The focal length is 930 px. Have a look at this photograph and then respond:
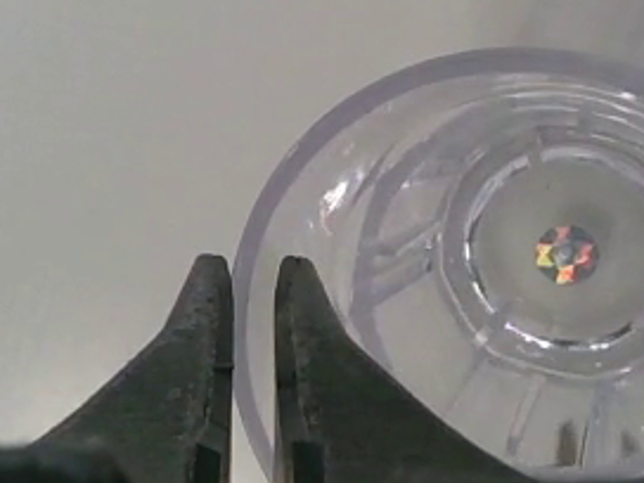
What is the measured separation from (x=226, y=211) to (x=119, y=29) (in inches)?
2.22

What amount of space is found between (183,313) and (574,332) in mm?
128

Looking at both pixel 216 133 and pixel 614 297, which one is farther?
pixel 216 133

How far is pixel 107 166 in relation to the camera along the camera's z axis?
0.813 feet

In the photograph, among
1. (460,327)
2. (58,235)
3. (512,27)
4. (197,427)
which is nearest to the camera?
(197,427)

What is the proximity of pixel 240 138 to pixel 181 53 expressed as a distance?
27mm

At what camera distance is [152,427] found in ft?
0.271

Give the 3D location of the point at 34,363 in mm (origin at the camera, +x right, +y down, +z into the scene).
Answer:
(-83, 35, 267)

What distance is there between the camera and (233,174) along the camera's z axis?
235mm

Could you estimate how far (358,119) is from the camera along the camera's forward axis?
0.224 metres

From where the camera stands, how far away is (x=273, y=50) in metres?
0.226

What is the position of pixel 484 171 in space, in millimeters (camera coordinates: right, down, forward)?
(38, -17, 223)

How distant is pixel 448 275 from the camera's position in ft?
0.758

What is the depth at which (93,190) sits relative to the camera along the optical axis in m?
0.251

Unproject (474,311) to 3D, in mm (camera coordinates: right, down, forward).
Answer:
(37, 17, 230)

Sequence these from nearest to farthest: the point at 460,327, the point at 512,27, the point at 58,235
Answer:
the point at 512,27 → the point at 460,327 → the point at 58,235

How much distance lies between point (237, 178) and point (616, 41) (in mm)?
96

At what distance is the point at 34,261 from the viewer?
26.1 centimetres

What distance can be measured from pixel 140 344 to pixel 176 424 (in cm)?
17.4

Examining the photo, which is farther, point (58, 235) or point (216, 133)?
point (58, 235)

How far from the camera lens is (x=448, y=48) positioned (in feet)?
0.695
